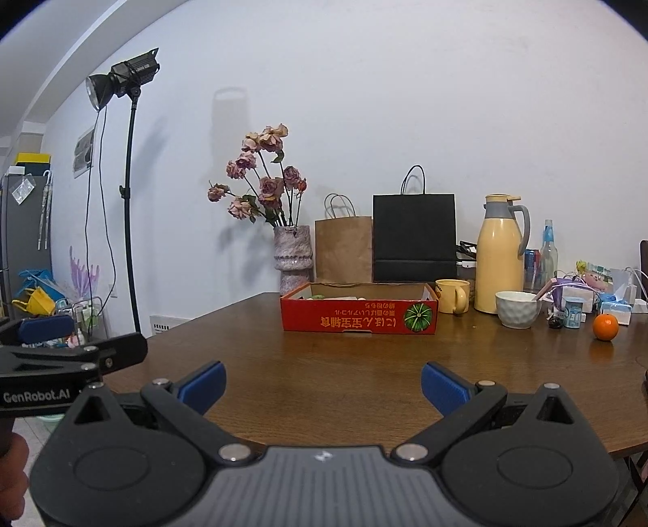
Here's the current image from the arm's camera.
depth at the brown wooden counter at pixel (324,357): 0.495 m.
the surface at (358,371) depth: 0.435 m.
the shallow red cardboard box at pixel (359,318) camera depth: 0.602 m.
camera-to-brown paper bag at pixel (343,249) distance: 0.971 m.
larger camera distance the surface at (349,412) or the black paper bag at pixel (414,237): The black paper bag at pixel (414,237).
